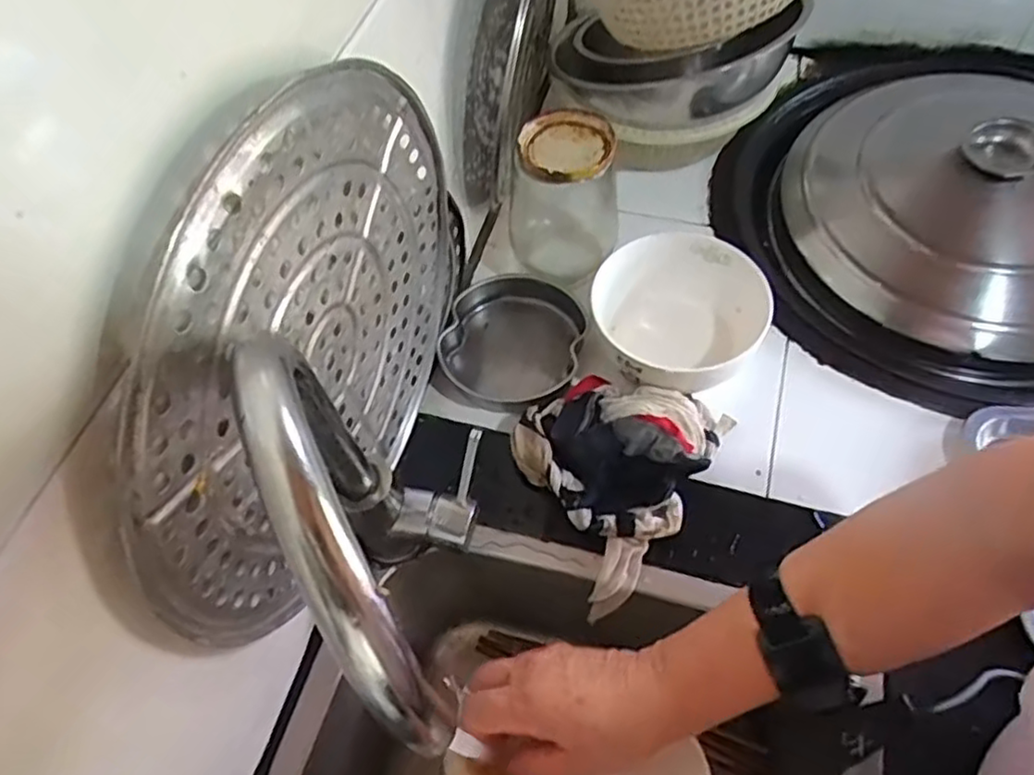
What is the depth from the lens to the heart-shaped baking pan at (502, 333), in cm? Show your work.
Edge pixels: (438, 340), (583, 339)
True span across the line of sight ≈ 14.2 cm
Span in the image = √((583 − 438)² + (340 − 339)²) = 145 px
Focal length ≈ 680 px
Depth = focal length × true span / span in the image = 680 × 14.2 / 145 = 66.6 cm
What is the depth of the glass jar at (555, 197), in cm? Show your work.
Edge pixels: (563, 108), (562, 285)
True span across the line of sight ≈ 17.3 cm
Span in the image = √((563 − 562)² + (285 − 108)²) = 177 px
Depth = focal length × true span / span in the image = 680 × 17.3 / 177 = 66.5 cm
